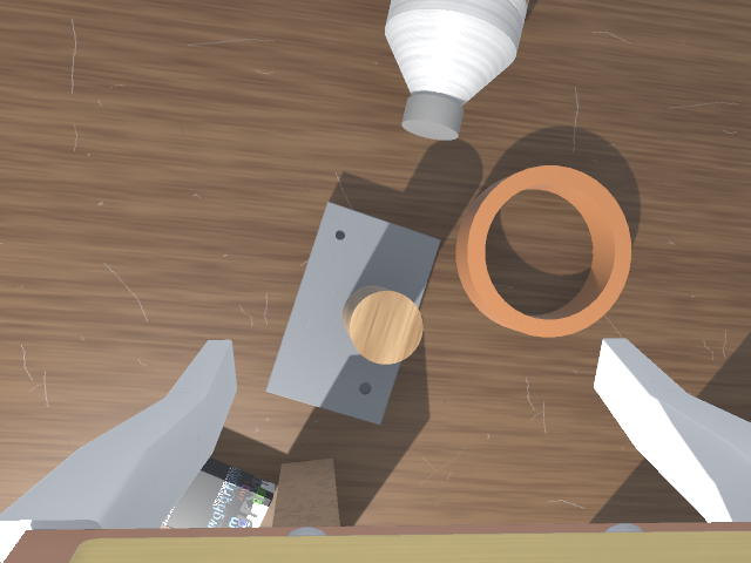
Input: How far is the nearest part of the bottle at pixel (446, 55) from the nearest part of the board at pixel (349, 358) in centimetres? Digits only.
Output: 4.9
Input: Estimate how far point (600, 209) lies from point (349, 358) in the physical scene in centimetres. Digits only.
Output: 16.4
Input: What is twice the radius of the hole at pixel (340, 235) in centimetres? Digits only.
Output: 0.5
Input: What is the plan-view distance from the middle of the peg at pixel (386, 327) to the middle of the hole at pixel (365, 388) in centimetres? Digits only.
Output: 4.1
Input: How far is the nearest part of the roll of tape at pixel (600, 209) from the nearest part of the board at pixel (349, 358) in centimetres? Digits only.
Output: 1.3
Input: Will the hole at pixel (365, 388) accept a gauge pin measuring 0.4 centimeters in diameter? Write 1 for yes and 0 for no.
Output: 1
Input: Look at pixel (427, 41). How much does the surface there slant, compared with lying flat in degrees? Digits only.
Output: 47
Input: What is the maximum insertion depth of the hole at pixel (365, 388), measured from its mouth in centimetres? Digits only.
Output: 0.5
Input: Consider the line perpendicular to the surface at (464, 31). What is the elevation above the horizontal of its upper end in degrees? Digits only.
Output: 54
